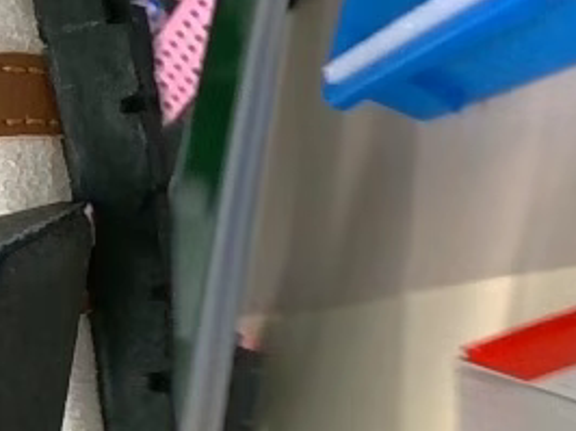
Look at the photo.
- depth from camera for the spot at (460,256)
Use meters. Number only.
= 0.391
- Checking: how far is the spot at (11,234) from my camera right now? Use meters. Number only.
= 0.085
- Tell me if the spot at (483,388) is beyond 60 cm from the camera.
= No
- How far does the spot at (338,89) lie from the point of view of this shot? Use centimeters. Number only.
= 42.1
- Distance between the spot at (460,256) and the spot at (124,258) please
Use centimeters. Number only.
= 29.0
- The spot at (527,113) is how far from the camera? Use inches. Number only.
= 15.0
